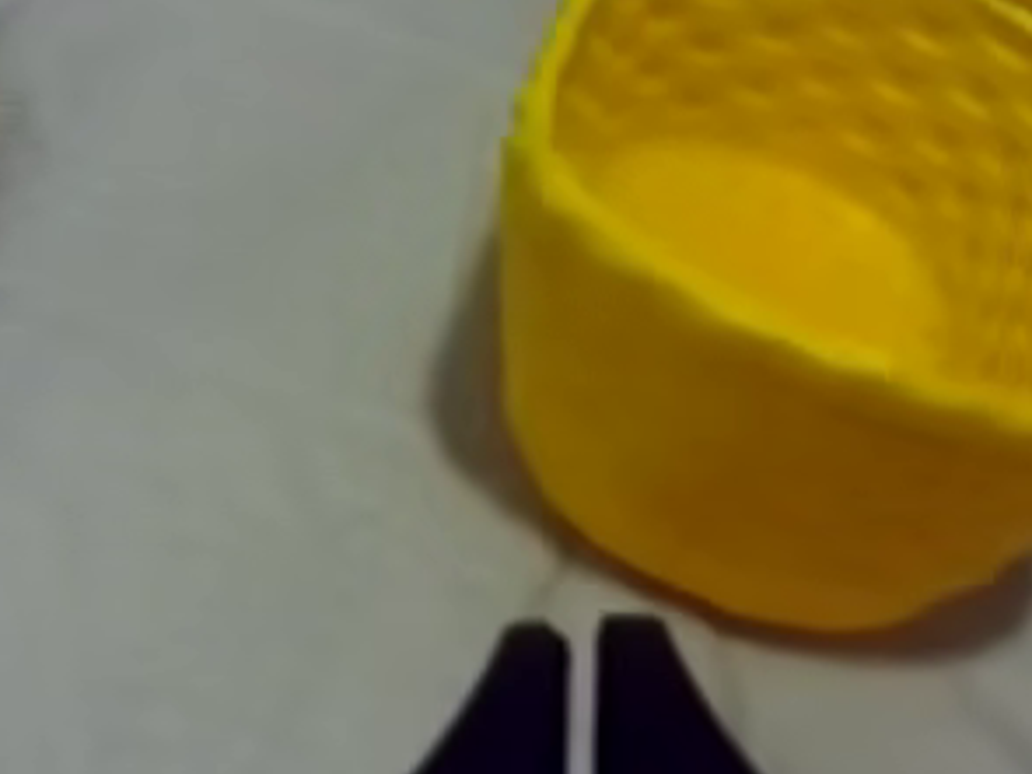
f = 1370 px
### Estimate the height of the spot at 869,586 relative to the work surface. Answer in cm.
3.3 cm.

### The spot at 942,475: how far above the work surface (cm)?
8.4 cm.

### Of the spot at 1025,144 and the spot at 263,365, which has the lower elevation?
The spot at 263,365.

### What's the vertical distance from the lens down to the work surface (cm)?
28.2 cm.

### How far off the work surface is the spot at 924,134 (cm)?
3.8 cm.

